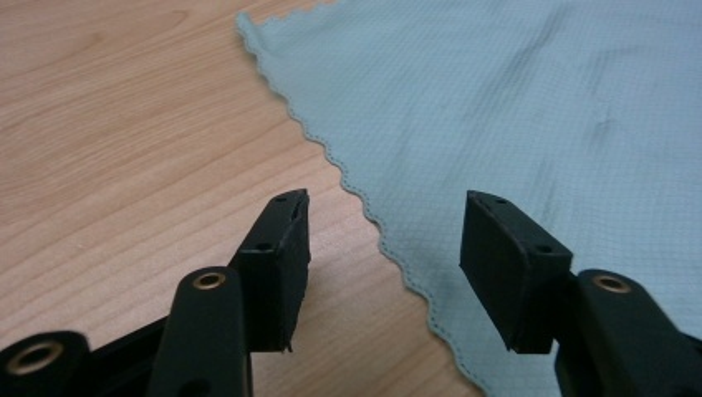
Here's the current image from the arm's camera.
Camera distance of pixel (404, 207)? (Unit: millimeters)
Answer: About 127 millimeters
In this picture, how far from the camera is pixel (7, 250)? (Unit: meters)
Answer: About 0.116 meters
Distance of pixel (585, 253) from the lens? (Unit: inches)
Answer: About 4.7 inches
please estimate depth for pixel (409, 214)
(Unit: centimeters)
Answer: About 12.6 centimeters
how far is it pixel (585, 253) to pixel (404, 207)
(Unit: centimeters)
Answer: About 6.1 centimeters
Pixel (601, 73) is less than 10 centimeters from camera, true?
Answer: No
